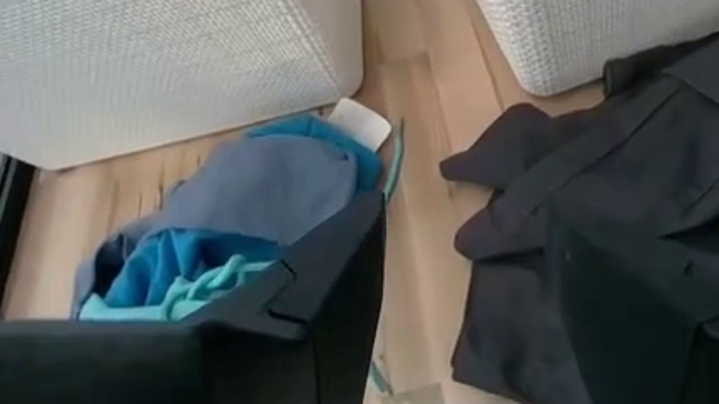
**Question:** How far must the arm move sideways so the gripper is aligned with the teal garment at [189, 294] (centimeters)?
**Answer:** left by 15.1

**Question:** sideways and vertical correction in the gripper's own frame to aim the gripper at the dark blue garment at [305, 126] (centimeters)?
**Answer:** left by 9.9 / down by 8.8

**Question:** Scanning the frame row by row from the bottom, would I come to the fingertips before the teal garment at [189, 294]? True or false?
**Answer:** false

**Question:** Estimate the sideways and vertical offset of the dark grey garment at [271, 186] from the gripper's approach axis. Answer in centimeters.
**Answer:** left by 11.5 / down by 11.6

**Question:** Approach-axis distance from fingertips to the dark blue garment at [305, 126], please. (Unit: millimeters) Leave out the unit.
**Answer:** 292

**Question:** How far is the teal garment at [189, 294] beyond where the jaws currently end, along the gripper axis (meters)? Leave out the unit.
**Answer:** 0.175

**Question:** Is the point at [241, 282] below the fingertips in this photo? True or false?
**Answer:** true

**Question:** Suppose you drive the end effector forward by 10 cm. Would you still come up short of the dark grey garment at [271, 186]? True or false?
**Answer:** true

